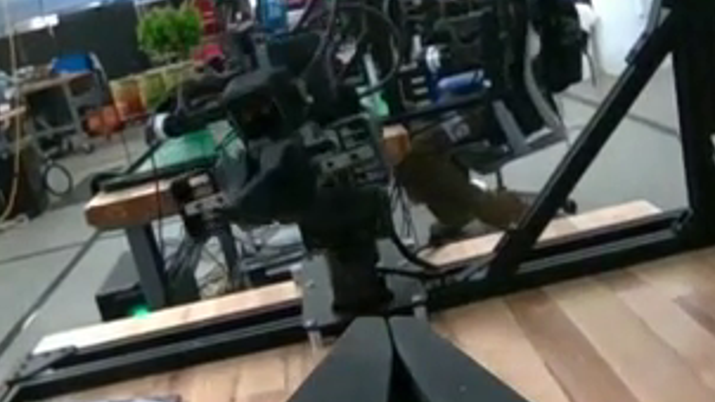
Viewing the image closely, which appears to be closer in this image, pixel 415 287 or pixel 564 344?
pixel 564 344

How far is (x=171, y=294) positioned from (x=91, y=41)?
3812 mm

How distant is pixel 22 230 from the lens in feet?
17.145

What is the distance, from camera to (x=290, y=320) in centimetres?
79.5

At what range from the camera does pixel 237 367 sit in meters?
0.744

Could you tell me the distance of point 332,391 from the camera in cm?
7.9

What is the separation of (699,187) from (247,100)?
459mm

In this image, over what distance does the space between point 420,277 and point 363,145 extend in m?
0.226

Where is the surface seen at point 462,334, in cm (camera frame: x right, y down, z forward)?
(9.6, 12.4, 71.1)

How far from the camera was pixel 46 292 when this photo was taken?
3.948 metres

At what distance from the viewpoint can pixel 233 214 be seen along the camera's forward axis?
556 mm

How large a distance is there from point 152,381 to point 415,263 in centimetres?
29.4

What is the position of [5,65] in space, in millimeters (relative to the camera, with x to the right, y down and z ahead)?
(-2457, -949, 5250)

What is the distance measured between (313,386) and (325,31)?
2.033 ft

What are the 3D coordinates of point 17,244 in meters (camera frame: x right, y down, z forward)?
(-2.272, 0.293, 5.003)

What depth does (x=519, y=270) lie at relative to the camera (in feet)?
2.567

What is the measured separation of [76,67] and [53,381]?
194.61 inches

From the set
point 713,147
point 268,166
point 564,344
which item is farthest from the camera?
point 713,147

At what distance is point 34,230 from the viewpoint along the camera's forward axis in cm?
515.6

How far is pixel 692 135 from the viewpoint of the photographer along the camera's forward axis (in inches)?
29.83

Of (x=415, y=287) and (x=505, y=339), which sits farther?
(x=415, y=287)

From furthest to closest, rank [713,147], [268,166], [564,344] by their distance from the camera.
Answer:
1. [713,147]
2. [564,344]
3. [268,166]

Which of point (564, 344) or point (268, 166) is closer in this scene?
point (268, 166)
